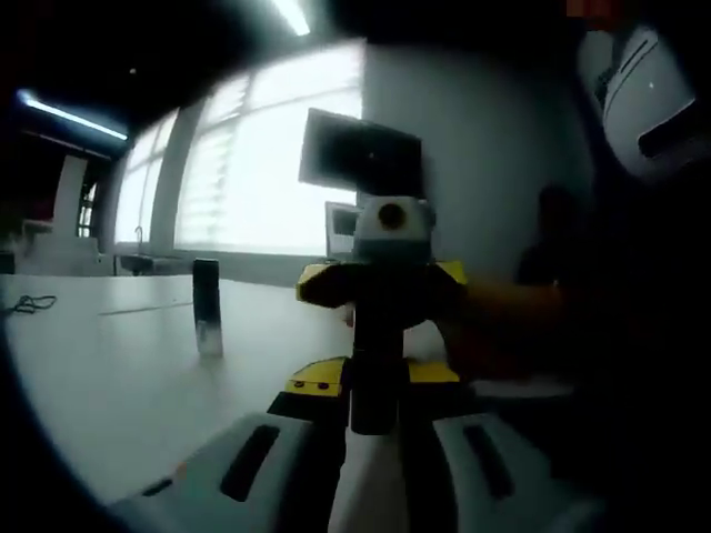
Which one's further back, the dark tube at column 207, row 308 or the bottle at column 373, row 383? Farther: the dark tube
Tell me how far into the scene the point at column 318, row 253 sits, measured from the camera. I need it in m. Somewhere near 1.38 m.
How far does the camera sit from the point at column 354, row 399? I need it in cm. It's roughly 11 cm from the lens.
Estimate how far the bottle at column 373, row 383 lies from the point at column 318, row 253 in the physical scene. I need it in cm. Around 130 cm, point to point.
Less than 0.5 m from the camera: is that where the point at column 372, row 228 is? Yes
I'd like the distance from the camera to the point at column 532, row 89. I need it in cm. About 102 cm.
